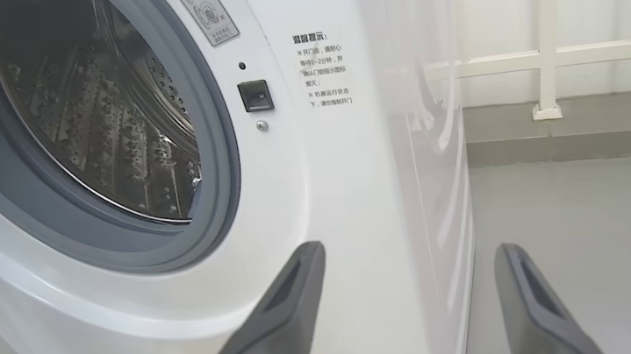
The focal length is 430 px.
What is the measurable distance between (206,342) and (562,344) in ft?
1.550

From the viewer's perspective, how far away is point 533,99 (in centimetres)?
120.7

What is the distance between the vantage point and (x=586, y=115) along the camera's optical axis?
1.073 m

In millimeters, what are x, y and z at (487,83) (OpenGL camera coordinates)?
(501, 279, -1238)

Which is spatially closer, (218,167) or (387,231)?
(387,231)

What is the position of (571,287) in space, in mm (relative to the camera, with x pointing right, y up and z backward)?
(434, -188, -663)

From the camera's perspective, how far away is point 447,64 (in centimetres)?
56.4

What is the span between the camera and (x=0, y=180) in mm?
513

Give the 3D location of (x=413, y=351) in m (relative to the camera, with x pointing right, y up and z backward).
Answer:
(0.090, -0.167, -0.388)

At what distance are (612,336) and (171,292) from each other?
60.7 centimetres

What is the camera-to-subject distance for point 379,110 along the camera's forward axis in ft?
0.941

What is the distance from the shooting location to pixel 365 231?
0.339 metres

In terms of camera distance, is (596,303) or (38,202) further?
(596,303)

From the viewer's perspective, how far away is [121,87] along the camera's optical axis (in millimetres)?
809

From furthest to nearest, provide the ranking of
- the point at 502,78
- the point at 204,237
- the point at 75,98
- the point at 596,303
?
the point at 502,78
the point at 75,98
the point at 596,303
the point at 204,237

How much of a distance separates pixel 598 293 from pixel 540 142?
50.7cm

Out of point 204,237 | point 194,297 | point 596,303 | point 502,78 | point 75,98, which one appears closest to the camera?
point 204,237

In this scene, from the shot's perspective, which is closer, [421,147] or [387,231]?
[387,231]

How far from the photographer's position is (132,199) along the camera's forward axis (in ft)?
2.220

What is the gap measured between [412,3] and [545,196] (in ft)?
2.360

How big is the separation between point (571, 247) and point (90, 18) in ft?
3.001

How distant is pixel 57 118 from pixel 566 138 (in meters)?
1.041

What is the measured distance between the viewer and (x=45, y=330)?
1.946ft
